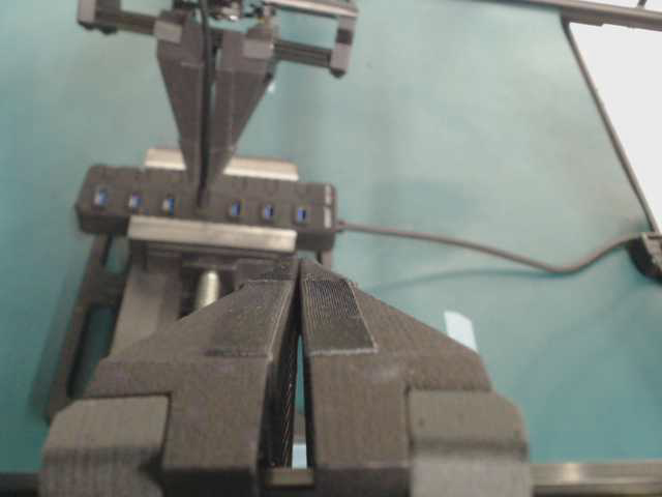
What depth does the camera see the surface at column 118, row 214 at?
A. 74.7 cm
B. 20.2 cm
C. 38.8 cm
C
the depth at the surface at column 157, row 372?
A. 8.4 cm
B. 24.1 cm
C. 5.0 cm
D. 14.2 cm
A
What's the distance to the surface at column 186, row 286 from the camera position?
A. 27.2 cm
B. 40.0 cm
B
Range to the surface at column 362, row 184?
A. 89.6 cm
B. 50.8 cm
B
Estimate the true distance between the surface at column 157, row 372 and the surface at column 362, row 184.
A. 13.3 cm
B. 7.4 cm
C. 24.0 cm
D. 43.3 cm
D
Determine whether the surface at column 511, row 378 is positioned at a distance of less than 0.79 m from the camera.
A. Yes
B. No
A
